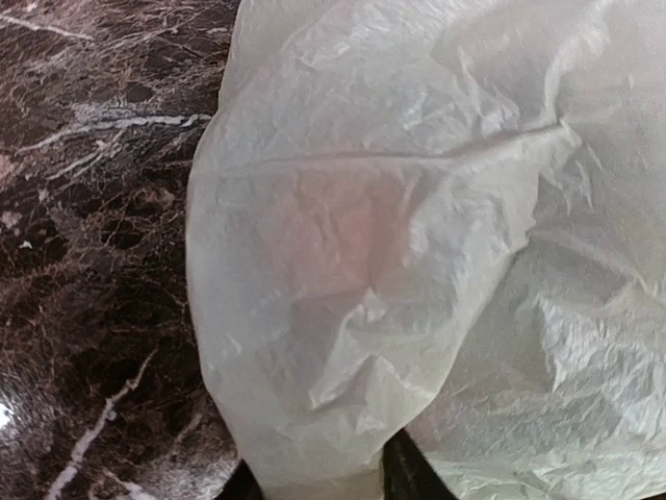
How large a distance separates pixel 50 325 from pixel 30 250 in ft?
0.115

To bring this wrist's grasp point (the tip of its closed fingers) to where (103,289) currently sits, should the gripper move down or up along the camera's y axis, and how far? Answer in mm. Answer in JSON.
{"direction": "up", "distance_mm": 37}

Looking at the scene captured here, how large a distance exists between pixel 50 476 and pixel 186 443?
2.65 inches

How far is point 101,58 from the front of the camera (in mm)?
160

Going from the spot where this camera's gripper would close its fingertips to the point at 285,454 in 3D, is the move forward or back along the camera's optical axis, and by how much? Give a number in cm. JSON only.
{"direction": "back", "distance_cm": 2.3}

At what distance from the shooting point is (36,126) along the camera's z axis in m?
0.134

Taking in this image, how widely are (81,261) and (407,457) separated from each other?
149 millimetres

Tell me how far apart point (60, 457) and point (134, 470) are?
34mm

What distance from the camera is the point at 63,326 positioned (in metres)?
0.123

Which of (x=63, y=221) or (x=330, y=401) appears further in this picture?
(x=63, y=221)

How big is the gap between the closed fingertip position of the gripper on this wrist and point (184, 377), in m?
0.084

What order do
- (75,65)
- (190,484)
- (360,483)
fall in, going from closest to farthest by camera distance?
(360,483) → (190,484) → (75,65)

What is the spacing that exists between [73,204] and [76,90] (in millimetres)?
70

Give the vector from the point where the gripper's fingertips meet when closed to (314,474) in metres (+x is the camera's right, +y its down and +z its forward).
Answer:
(-0.004, -0.005, -0.024)

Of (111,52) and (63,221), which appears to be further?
(111,52)

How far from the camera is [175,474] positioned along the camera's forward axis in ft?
0.421

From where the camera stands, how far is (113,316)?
0.448 ft

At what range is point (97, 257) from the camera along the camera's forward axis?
5.47 inches

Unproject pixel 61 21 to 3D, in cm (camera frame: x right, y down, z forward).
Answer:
(-16.6, -14.6, 15.0)

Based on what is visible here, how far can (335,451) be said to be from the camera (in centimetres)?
7.0

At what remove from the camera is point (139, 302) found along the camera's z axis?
0.144 m

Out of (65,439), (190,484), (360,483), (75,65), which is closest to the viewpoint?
(360,483)

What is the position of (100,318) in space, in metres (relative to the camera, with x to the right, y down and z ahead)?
(-0.097, 0.029, 0.133)

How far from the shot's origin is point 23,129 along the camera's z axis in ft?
0.426

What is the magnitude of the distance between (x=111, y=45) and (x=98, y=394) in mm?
193

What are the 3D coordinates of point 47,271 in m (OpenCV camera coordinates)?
(-0.122, 0.009, 0.125)

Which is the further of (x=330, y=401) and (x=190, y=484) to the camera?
(x=190, y=484)
